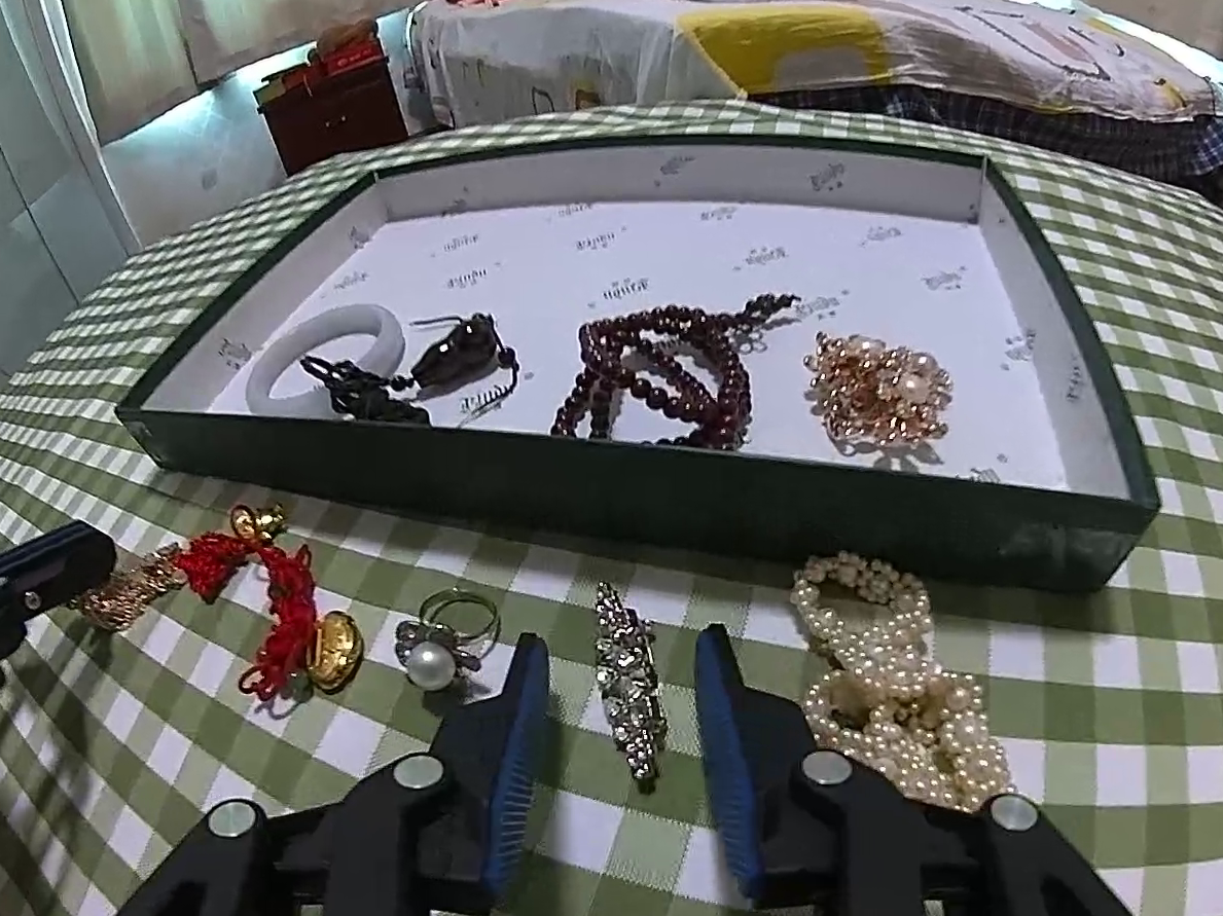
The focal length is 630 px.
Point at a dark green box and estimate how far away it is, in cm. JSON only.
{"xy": [639, 499], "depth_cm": 14.1}
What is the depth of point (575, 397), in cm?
18.7
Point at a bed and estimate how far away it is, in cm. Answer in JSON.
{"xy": [844, 28], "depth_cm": 44.4}
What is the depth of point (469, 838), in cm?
6.9
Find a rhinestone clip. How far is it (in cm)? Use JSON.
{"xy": [627, 685], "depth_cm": 12.8}
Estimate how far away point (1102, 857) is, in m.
0.084
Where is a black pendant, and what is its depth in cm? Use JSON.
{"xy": [442, 355], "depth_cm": 20.5}
